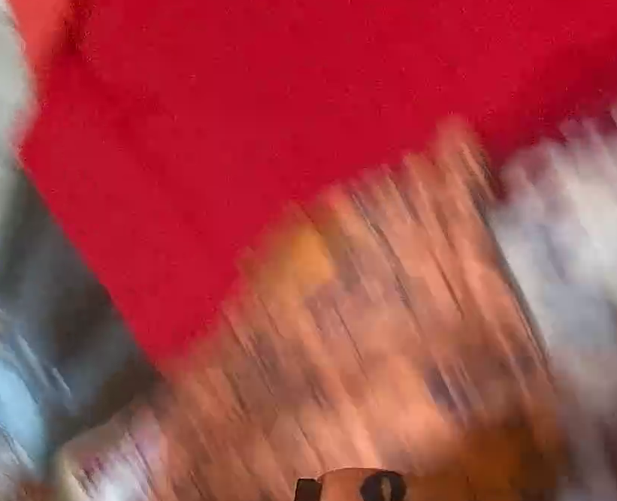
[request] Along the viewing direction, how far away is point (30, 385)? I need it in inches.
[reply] 49.1 inches from the camera.
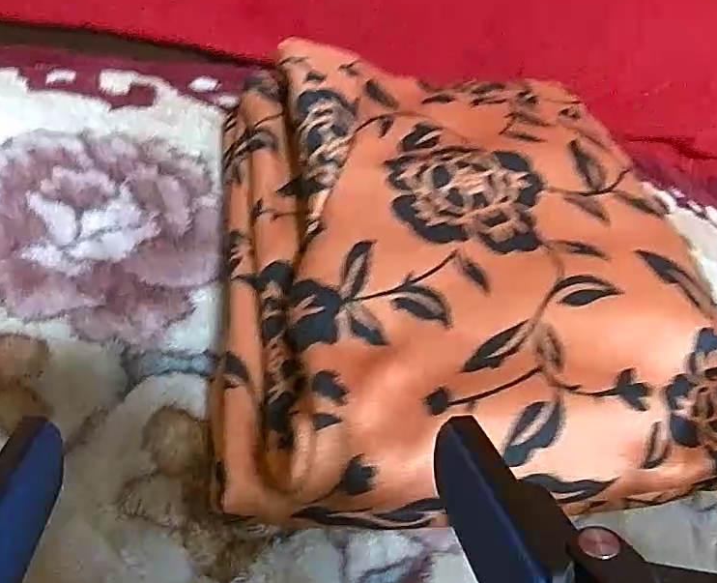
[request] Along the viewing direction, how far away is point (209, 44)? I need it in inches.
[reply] 16.1 inches from the camera.
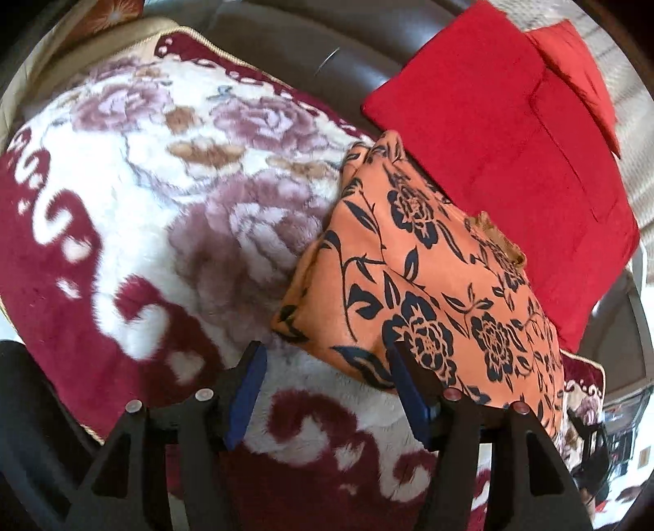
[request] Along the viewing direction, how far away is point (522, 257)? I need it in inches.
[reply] 11.7 inches from the camera.
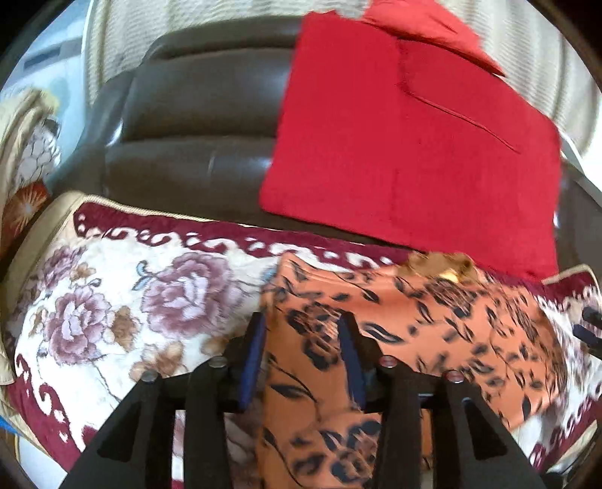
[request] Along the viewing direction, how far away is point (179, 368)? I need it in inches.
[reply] 7.5 inches from the camera.
